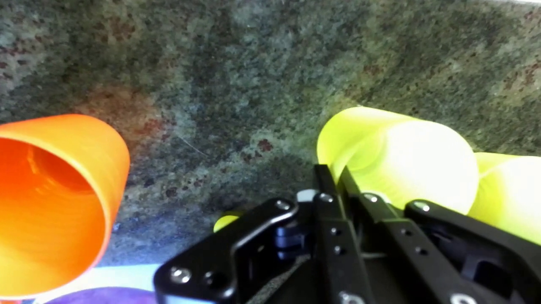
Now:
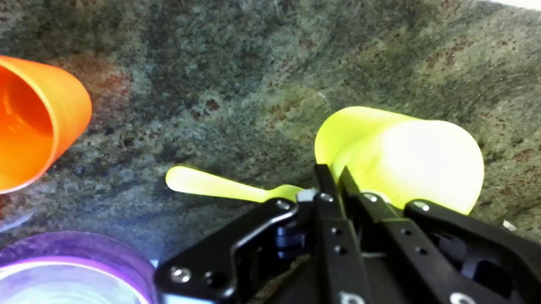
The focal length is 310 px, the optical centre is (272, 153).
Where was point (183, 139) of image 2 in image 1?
[232, 184]
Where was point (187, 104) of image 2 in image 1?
[236, 147]
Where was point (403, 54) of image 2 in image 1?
[478, 75]
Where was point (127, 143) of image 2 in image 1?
[170, 194]
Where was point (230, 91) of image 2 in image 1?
[286, 128]
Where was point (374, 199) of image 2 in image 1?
on the gripper
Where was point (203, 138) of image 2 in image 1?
[254, 182]
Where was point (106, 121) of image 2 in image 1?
[145, 171]
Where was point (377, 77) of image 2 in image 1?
[449, 103]
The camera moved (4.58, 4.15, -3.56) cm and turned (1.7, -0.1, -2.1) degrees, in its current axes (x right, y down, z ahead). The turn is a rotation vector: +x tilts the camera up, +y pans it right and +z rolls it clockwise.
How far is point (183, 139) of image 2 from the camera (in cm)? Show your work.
In image 1: (232, 184)
Lens distortion: small
Corrected for the turn = (232, 184) rotated by (-1.7, 0.1, 2.1) degrees = (231, 192)
Shift in y = 192 - 139 = 53 px
Pixels from centre = 192 - 153 = 39 px
Depth = (focal length · move down - pixels from centre · move ahead) / shift = (310 · 4.15 - 39 · (-3.56)) / 53 = (1286.5 - (-138.84)) / 53 = 1425.34 / 53 = 26.9 cm
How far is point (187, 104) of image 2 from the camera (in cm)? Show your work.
In image 1: (236, 147)
Lens distortion: small
Corrected for the turn = (236, 147) rotated by (-1.7, 0.1, 2.1) degrees = (237, 155)
Shift in y = 155 - 104 = 51 px
Pixels from centre = 155 - 153 = 2 px
Depth = (focal length · move down - pixels from centre · move ahead) / shift = (310 · 4.15 - 2 · (-3.56)) / 51 = (1286.5 - (-7.12)) / 51 = 1293.62 / 51 = 25.4 cm
